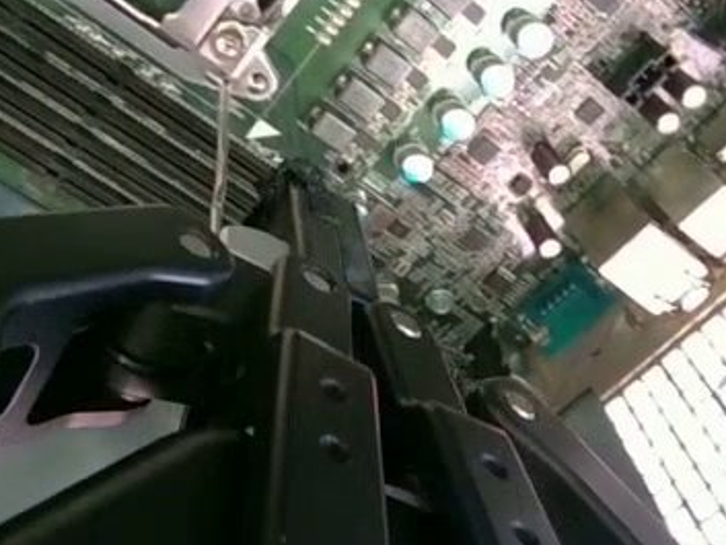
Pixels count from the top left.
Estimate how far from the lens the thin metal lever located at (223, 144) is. 20.8 centimetres
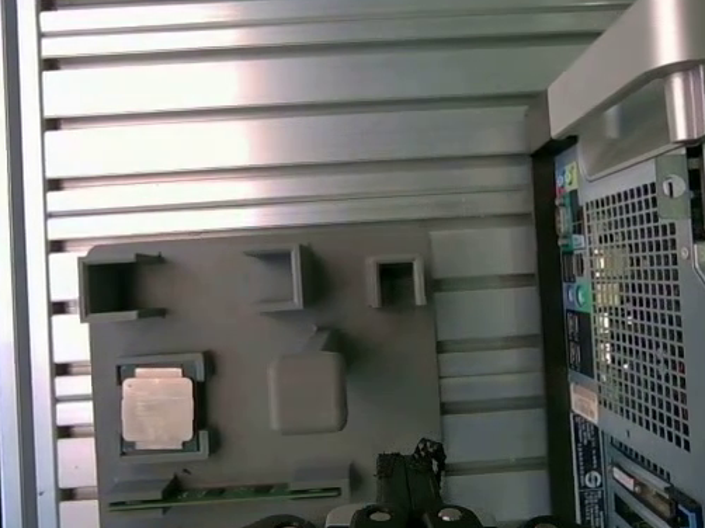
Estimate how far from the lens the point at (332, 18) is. 36.5 centimetres
